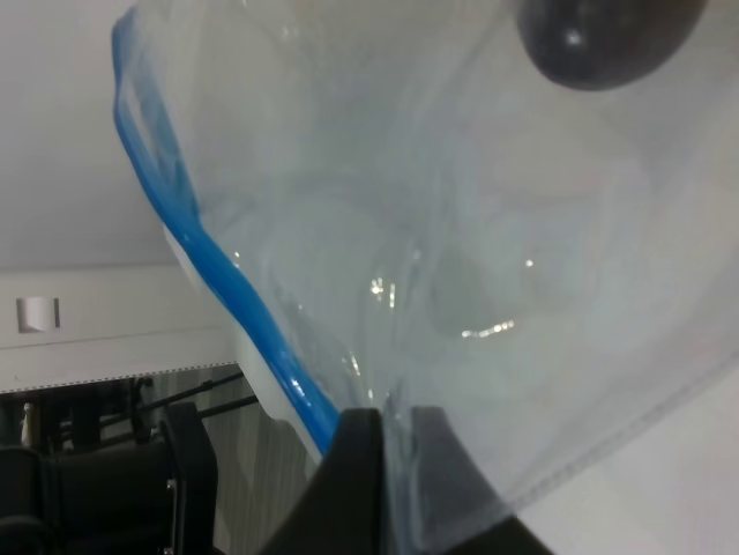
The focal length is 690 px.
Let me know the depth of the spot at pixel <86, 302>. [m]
1.46m
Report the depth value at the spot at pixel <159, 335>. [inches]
58in
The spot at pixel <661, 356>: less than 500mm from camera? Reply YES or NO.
YES
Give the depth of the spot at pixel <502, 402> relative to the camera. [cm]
28cm
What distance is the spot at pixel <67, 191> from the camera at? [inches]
34in
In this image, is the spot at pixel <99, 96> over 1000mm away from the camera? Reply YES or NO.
NO
